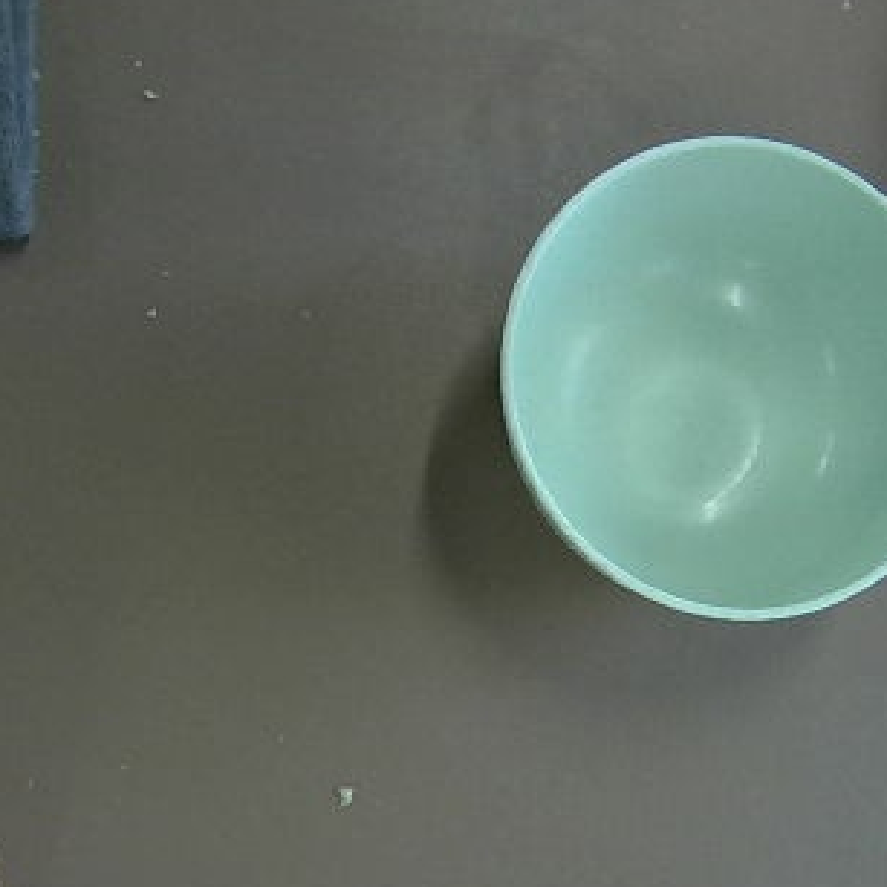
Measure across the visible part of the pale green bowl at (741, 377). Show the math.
Real size: about 13.3 cm
Edge pixels: (738, 140), (738, 619)
Size in pixels = 619 - 140 = 479 px
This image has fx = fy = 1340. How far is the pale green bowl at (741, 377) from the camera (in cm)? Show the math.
Distance = focal length * real size / size in pixels = 1340 * 13.3 / 479 = 37.2 cm
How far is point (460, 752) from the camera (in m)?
0.407
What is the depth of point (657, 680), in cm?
41.6
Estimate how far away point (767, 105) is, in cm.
43.3
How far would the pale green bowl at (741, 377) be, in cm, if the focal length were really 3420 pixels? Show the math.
Distance = focal length * real size / size in pixels = 3420 * 13.3 / 479 = 95.0 cm
